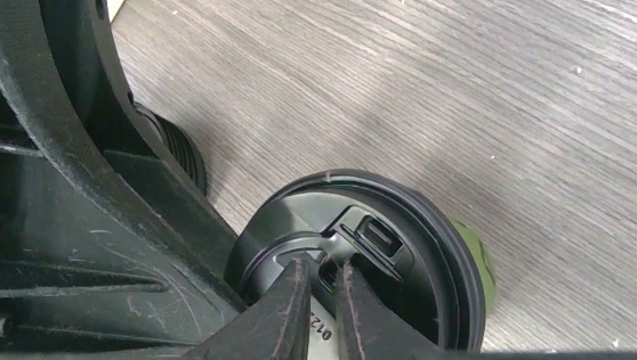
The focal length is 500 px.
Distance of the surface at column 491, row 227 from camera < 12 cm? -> No
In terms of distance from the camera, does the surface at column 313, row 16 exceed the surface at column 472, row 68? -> Yes
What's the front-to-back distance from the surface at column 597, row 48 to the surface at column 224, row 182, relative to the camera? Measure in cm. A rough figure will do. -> 10 cm
